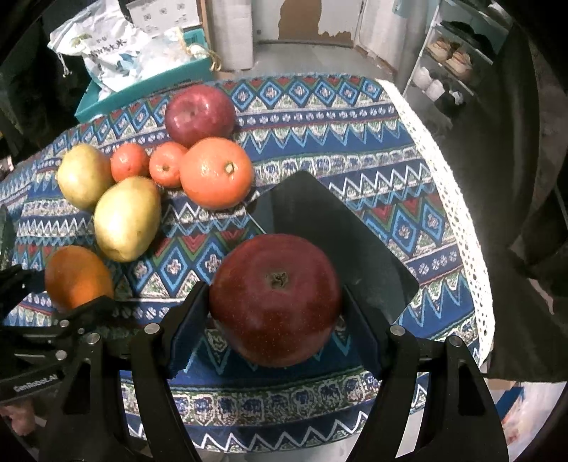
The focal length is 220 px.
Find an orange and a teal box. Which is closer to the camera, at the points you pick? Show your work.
Orange: pixel (216, 170), depth ≈ 15.7 cm
Teal box: pixel (196, 71), depth ≈ 35.4 cm
Depths: 15.7 < 35.4
Answer: orange
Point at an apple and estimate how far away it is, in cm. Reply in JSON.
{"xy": [200, 113], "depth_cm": 17.4}
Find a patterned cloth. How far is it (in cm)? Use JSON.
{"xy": [340, 129], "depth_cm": 23.3}
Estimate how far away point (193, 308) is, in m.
0.09
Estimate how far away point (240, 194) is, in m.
0.17
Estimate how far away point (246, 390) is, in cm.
12.4
